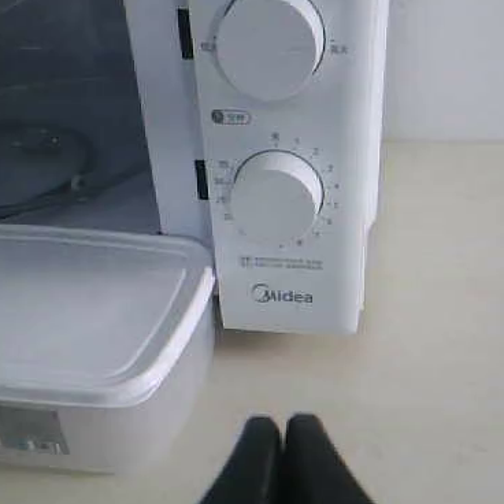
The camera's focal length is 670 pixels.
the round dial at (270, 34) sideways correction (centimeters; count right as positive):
-0.4
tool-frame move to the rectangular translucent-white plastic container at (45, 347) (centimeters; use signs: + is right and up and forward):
[-11.5, -7.2, 19.8]
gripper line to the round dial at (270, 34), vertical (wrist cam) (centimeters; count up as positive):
7.1
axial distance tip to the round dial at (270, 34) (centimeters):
20.3
